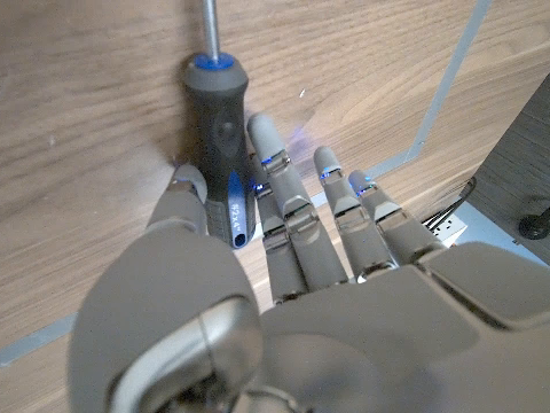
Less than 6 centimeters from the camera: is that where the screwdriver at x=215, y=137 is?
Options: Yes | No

No

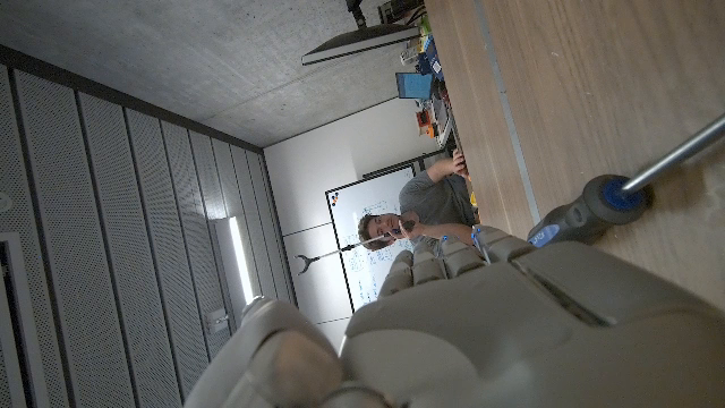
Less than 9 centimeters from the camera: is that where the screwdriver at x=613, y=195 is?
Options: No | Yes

No

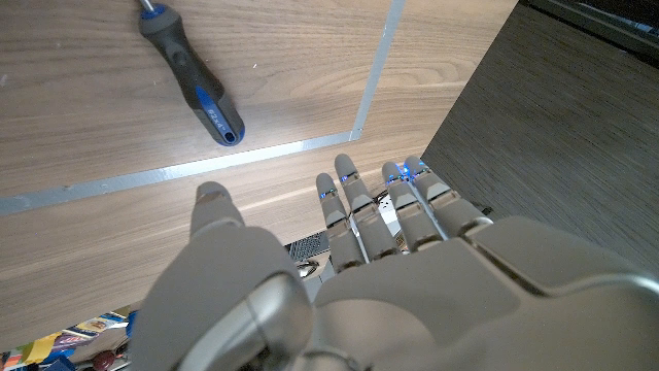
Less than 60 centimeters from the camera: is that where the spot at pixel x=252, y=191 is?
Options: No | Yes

Yes

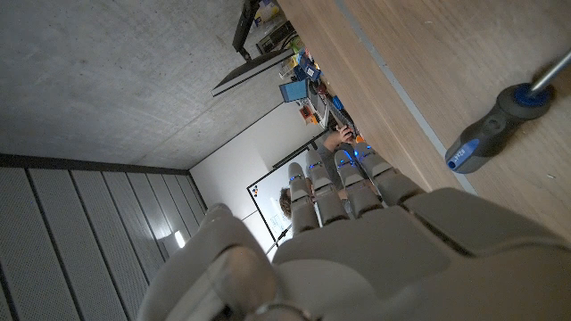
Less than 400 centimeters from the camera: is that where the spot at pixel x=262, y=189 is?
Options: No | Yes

Yes

